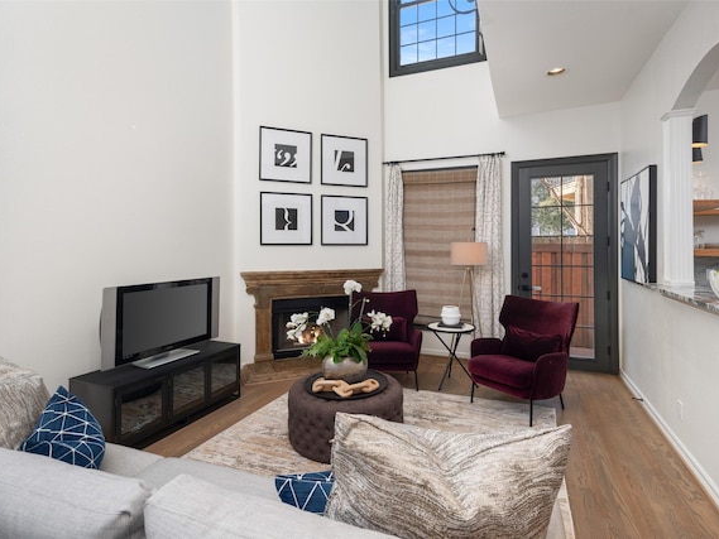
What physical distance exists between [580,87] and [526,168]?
3.35 ft

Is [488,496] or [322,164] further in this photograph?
[322,164]

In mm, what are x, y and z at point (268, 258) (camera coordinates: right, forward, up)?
(-1032, 4714, 130)

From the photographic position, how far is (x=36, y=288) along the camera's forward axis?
2.80m

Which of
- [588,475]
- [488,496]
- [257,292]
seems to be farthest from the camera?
[257,292]

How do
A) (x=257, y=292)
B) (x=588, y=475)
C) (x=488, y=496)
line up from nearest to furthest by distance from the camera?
(x=488, y=496)
(x=588, y=475)
(x=257, y=292)

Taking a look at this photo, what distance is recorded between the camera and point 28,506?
99 cm

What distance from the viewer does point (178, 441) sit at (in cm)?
307

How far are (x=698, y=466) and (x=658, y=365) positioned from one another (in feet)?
3.04

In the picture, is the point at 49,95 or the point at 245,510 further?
the point at 49,95

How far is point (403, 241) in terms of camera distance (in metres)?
5.50

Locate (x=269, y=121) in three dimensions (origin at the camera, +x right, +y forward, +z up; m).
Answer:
(-1.02, 4.72, 1.68)

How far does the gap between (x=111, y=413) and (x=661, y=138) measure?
4.41 metres

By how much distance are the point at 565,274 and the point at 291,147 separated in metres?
3.48

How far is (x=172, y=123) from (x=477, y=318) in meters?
3.95

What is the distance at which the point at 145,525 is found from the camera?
2.95ft

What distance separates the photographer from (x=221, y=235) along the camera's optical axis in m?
4.49

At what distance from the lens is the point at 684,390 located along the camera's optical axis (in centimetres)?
279

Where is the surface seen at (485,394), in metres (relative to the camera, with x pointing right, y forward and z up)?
(1.23, 4.04, -1.21)

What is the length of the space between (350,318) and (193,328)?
184 centimetres

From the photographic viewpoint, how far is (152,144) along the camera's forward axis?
370cm

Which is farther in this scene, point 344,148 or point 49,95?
point 344,148

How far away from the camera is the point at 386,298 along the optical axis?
463cm
